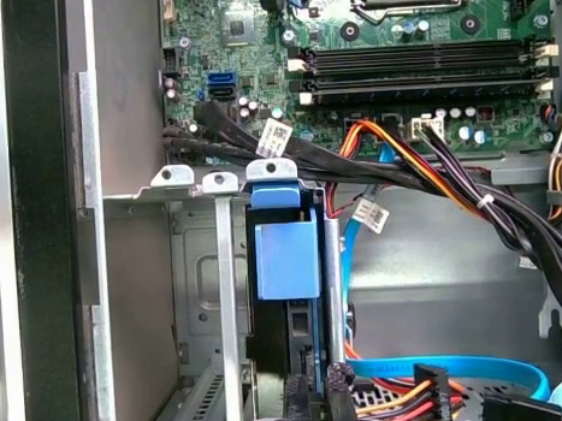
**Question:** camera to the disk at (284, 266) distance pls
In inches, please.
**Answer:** The disk at (284, 266) is at a depth of 6 in.

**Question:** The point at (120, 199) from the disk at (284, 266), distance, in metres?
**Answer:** In the real scene, the point at (120, 199) and the disk at (284, 266) are separated by 0.06 m, point to point.

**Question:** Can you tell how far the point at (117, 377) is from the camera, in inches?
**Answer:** The point at (117, 377) has a depth from the camera of 8 in.

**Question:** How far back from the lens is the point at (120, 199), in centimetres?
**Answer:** The point at (120, 199) lies at roughly 17 cm from the camera.

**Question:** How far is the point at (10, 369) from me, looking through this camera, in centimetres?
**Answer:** The point at (10, 369) sits 34 cm from the camera.

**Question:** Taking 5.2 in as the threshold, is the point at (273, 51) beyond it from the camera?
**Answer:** Yes.

